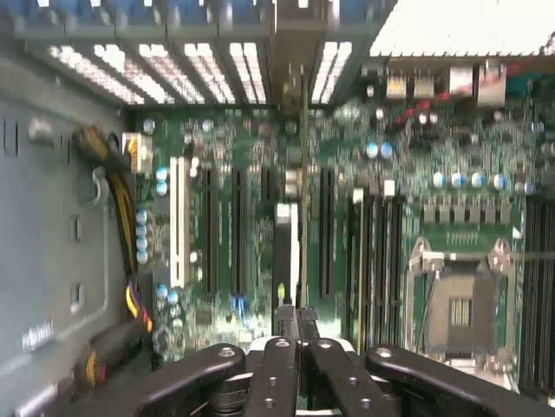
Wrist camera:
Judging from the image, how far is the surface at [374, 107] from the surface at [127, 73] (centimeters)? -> 15.7 cm
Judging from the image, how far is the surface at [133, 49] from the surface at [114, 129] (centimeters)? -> 9.5 cm
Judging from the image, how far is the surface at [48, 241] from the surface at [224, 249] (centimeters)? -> 10.8 cm
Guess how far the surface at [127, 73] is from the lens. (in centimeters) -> 17.4 cm
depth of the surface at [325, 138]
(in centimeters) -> 23.8 cm
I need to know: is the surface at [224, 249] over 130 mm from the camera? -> yep
